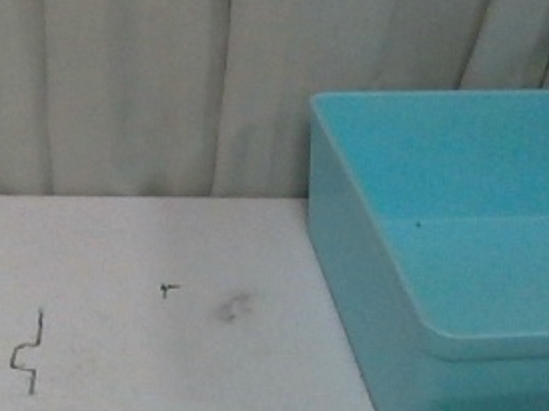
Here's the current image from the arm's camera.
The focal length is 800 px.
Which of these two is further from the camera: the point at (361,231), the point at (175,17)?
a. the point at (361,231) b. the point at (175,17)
b. the point at (175,17)
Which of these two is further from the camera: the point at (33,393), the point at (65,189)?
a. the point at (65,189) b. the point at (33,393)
a. the point at (65,189)
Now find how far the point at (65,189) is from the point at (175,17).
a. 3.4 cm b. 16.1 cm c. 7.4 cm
b. 16.1 cm
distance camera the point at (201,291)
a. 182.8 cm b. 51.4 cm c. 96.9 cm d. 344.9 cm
b. 51.4 cm
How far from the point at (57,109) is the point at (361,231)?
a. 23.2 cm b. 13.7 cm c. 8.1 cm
a. 23.2 cm
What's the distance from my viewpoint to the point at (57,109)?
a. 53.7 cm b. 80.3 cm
a. 53.7 cm
